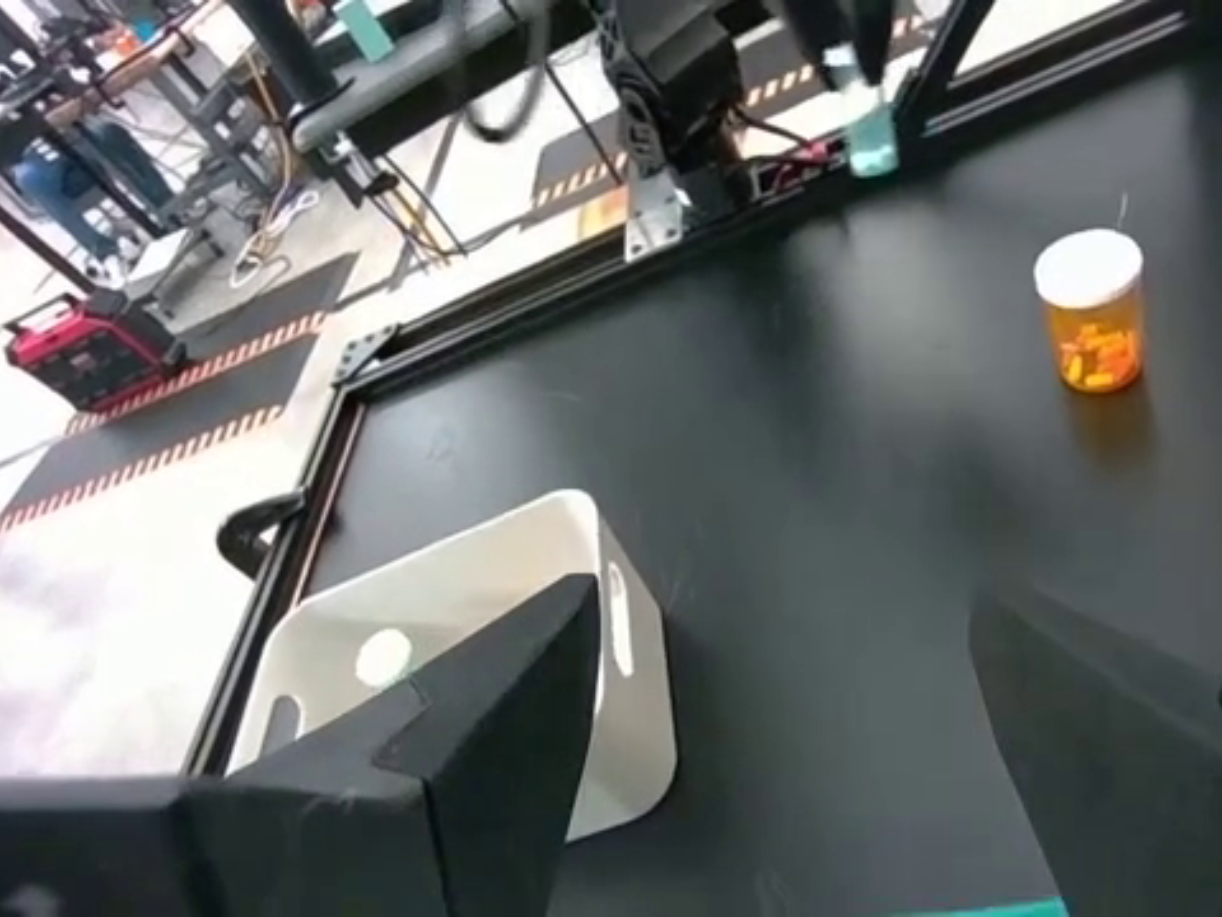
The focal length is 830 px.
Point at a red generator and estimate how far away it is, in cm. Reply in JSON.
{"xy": [92, 345], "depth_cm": 307.7}
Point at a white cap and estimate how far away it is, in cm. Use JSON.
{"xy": [1090, 266], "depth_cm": 37.5}
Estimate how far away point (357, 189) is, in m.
0.962
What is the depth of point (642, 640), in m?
0.387
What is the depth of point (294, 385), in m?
2.733
